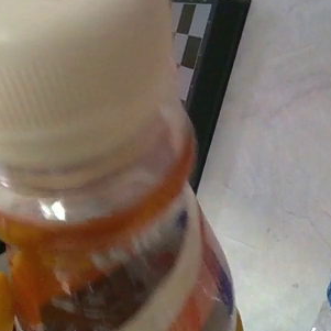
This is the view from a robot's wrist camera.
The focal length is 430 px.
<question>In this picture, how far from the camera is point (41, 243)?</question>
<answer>approx. 75 mm</answer>
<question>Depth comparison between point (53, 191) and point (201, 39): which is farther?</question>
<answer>point (201, 39)</answer>
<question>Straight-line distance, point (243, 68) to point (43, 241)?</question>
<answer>approx. 451 mm</answer>
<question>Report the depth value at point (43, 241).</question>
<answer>approx. 74 mm</answer>
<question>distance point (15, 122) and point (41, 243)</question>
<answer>approx. 24 mm</answer>
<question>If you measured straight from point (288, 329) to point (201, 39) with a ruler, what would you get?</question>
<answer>approx. 326 mm</answer>
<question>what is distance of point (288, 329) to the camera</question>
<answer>approx. 390 mm</answer>
